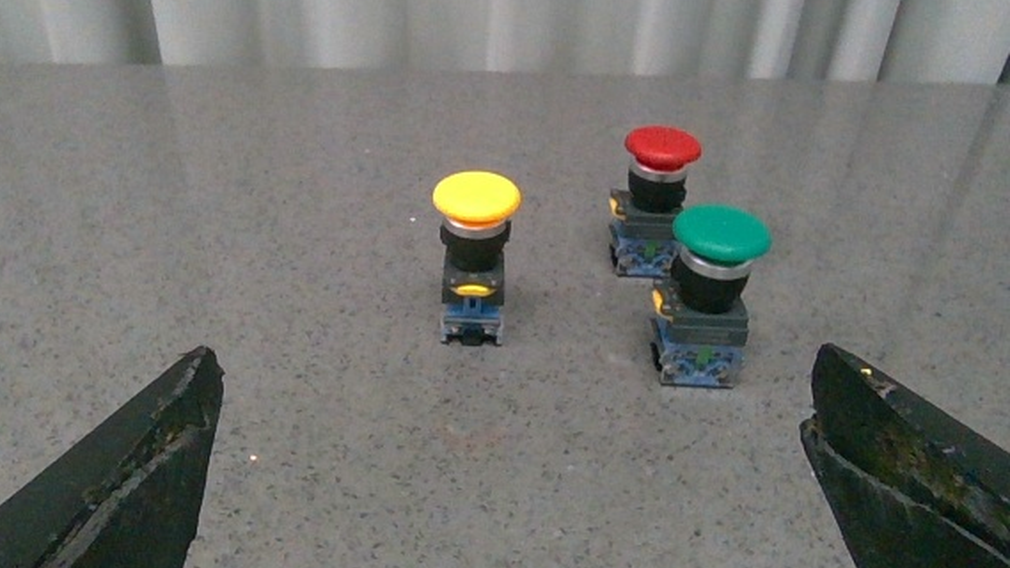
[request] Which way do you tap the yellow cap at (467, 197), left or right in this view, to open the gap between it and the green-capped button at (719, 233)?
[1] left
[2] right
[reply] 1
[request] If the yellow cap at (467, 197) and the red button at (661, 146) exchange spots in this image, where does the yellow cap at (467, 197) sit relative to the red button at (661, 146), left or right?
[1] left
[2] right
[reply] 2
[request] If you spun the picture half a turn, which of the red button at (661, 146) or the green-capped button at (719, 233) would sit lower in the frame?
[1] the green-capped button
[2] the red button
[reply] 2
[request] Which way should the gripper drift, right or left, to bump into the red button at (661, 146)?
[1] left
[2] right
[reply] 2
